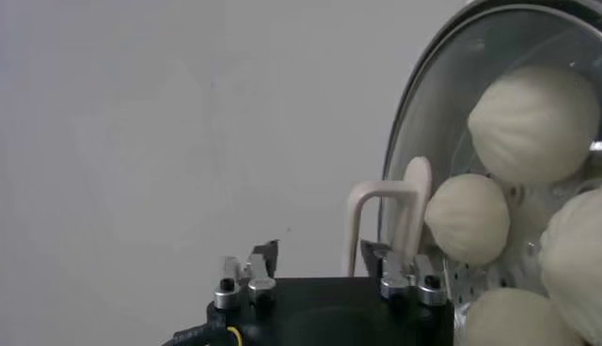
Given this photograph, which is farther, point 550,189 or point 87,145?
point 87,145

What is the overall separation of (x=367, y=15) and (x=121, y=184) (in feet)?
1.60

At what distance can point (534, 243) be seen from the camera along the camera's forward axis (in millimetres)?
217

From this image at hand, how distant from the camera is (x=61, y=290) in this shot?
20.47 inches

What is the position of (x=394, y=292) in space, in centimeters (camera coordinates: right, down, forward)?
(4.5, 5.9, 15.5)

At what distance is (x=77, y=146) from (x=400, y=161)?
51.5 centimetres

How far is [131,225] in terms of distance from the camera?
0.51 meters

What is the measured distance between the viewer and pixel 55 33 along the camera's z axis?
500 mm

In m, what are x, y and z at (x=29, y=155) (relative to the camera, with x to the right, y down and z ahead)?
(-0.460, -0.034, 0.512)

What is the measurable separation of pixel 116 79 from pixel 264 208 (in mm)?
323

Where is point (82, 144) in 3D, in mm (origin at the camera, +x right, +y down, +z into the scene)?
(-369, -53, 509)

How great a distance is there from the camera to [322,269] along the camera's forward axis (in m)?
0.51

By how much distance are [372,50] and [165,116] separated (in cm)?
35.4

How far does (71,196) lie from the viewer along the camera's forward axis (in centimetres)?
51.4

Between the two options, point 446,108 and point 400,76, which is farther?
point 400,76

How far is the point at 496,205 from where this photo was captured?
0.23 meters

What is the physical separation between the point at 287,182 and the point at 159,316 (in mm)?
314

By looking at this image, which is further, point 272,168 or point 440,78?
point 272,168

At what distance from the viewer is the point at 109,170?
51.0 cm

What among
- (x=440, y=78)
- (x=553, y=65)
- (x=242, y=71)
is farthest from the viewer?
(x=242, y=71)

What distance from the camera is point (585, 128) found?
0.18 metres

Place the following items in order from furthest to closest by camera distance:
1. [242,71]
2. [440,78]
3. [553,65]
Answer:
[242,71]
[440,78]
[553,65]

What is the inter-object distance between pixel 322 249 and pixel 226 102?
0.939 feet
